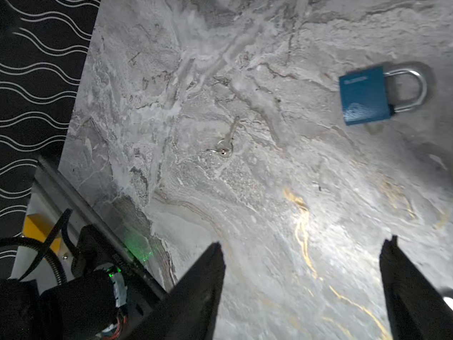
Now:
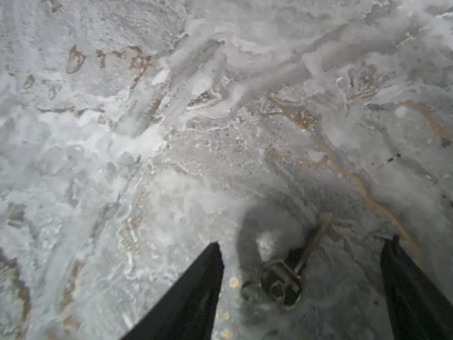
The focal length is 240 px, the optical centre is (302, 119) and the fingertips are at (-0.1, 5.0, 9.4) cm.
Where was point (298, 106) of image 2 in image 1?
[223, 77]
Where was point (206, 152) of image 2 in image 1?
[195, 107]
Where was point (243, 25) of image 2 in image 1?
[200, 48]
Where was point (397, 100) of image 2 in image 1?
[257, 63]
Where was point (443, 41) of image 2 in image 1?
[271, 32]
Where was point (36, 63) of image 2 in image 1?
[132, 89]
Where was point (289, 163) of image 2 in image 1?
[223, 102]
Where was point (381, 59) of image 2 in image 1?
[250, 47]
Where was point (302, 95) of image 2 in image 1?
[224, 72]
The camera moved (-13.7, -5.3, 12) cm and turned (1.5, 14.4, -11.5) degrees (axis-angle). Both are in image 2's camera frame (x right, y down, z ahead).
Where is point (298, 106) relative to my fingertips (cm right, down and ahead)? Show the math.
In image 1: (223, 77)
Lens distortion: small
Corrected for the turn = (223, 77) rotated by (-1.5, -14.4, 11.5) degrees = (161, 56)
Parallax in x = 161 - 298 = -137 px
Pixels from centre = 161 - 302 = -141 px
Depth = (focal length * move right - pixels from centre * move ahead) / parallax = (240 * (-13.7) - (-141) * 12) / (-137) = (-3288 - (-1692)) / (-137) = -1596 / (-137) = 11.6 cm
Right of the camera = (x - centre x) * depth / focal length = (298 - 302) * 11.6 / 240 = -0.2 cm
Down from the camera = (y - centre y) * depth / focal length = (106 - 119) * 11.6 / 240 = -0.6 cm
Offset = (right, down, depth) - fingertips = (-0.2, -0.6, 11.6) - (-0.1, 5.0, 9.4) = (-0.1, -5.6, 2.2) cm
Between the fingers? no
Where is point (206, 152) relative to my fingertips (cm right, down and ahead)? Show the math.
In image 1: (195, 107)
Lens distortion: small
Corrected for the turn = (195, 107) rotated by (-1.5, -14.4, 11.5) degrees = (117, 81)
Parallax in x = 117 - 206 = -89 px
Pixels from centre = 117 - 302 = -185 px
Depth = (focal length * move right - pixels from centre * move ahead) / parallax = (240 * (-13.7) - (-185) * 12) / (-89) = (-3288 - (-2220)) / (-89) = -1068 / (-89) = 12.0 cm
Right of the camera = (x - centre x) * depth / focal length = (206 - 302) * 12.0 / 240 = -4.8 cm
Down from the camera = (y - centre y) * depth / focal length = (152 - 119) * 12.0 / 240 = 1.6 cm
Offset = (right, down, depth) - fingertips = (-4.8, 1.6, 12.0) - (-0.1, 5.0, 9.4) = (-4.7, -3.4, 2.6) cm
Between the fingers? no
